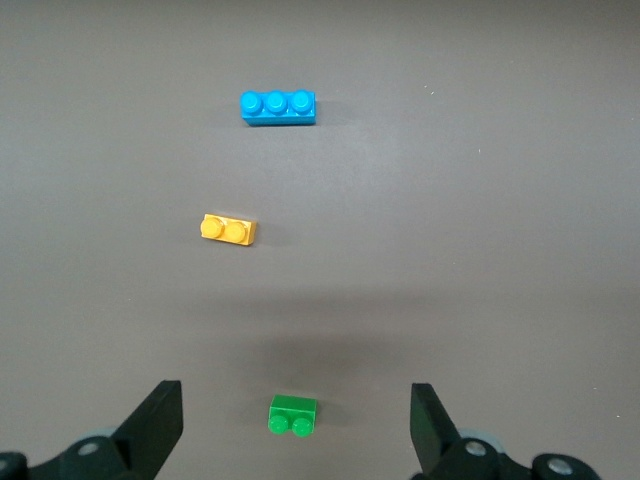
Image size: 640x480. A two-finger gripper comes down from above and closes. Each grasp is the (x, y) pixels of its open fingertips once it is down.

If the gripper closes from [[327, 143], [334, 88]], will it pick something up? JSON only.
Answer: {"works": false, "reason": "misses"}

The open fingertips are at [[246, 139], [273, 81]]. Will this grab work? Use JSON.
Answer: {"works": true}

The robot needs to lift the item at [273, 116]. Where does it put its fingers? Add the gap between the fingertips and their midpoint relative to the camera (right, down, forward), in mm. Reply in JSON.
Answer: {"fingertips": [[277, 137], [283, 82]], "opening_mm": 72, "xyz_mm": [-56, -177, 508]}

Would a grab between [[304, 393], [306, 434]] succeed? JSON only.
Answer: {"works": true}

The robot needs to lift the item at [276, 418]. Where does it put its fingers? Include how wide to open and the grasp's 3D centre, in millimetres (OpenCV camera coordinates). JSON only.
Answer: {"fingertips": [[263, 410], [323, 414]], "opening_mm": 85, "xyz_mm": [-42, 236, 543]}

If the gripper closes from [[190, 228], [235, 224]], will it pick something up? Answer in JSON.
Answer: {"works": false, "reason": "finger_hits_object"}

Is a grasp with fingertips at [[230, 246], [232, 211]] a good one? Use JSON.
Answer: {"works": true}

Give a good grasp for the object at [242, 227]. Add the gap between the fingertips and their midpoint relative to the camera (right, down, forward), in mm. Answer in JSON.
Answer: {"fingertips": [[228, 247], [233, 210]], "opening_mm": 50, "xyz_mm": [-125, -21, 525]}

